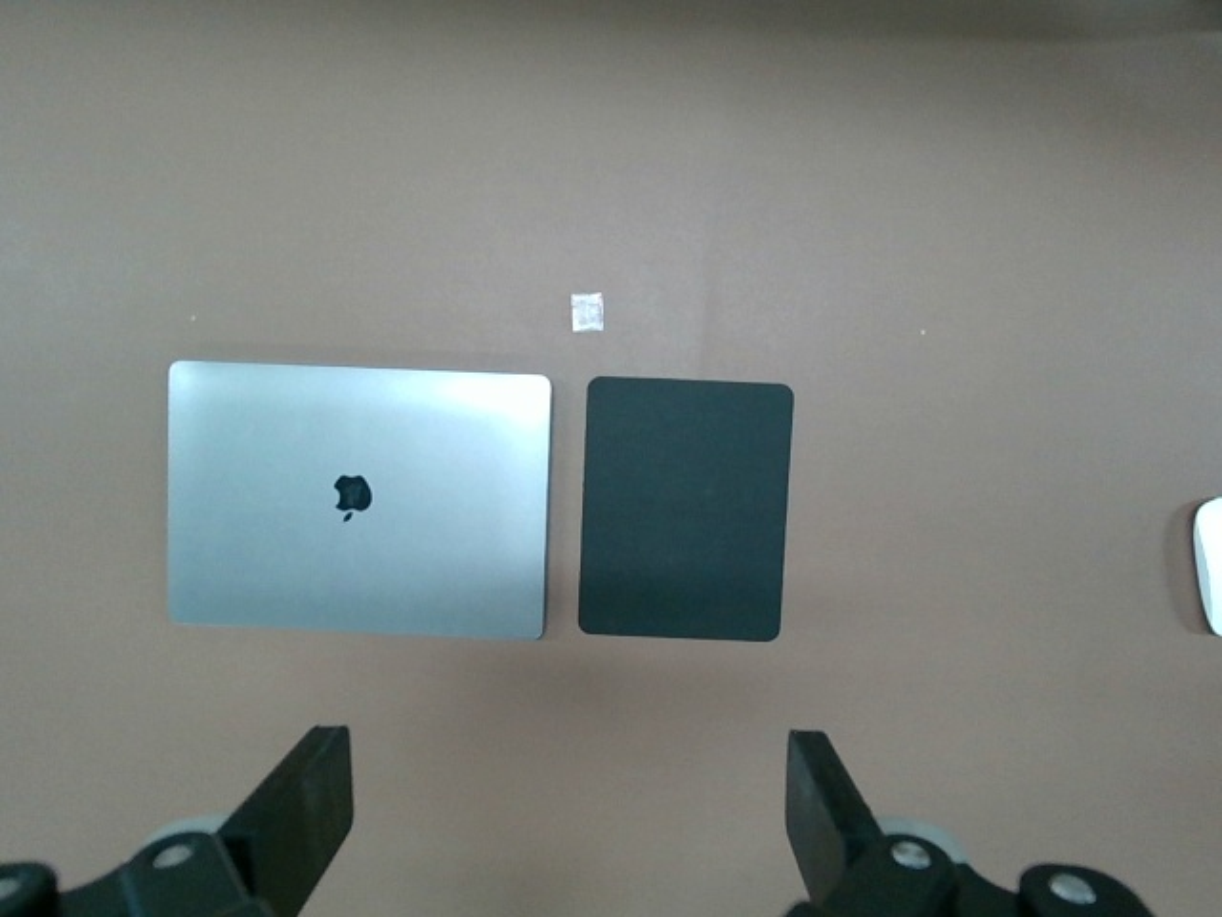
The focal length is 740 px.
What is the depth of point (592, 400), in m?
0.59
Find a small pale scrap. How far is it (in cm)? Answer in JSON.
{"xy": [587, 304], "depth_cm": 58.2}
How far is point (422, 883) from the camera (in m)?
0.61
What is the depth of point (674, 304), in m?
0.58
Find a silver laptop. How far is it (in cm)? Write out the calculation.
Position in the image: (346, 497)
Edge pixels: (169, 492), (546, 507)
Size in pixels = √((546 − 169)² + (507 − 492)²) = 377 px
Physical size ≈ 30.5 cm
Distance from the camera = focal length × physical size / size in pixels = 740 × 30.5 / 377 = 59.9 cm
